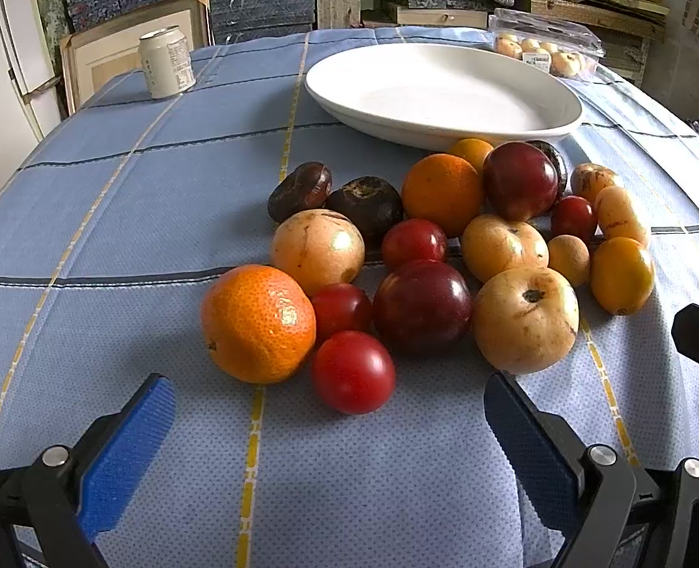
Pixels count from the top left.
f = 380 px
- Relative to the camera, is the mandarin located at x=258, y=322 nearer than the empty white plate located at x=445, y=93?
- yes
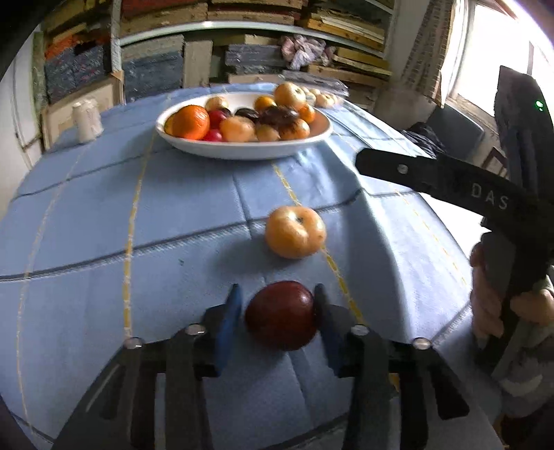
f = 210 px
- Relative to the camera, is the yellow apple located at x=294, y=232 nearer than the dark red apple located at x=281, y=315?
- no
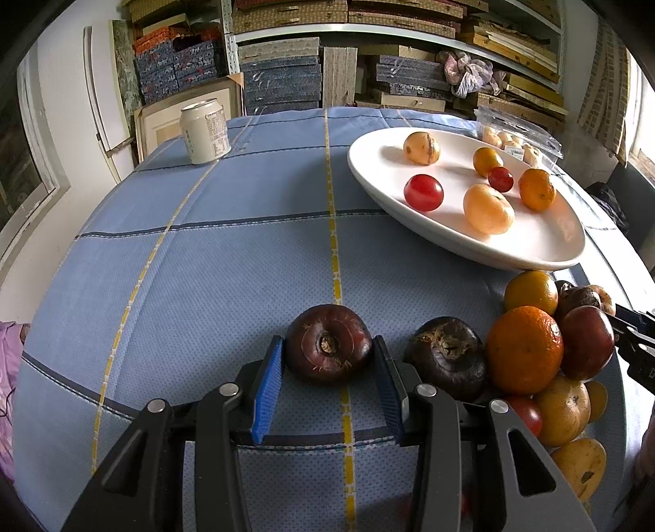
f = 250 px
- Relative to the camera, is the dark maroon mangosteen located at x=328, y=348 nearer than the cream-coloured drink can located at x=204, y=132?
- yes
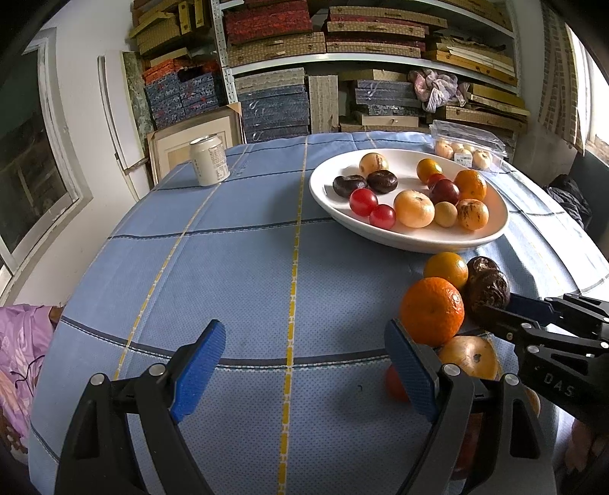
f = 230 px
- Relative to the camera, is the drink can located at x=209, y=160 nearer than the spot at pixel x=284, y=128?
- yes
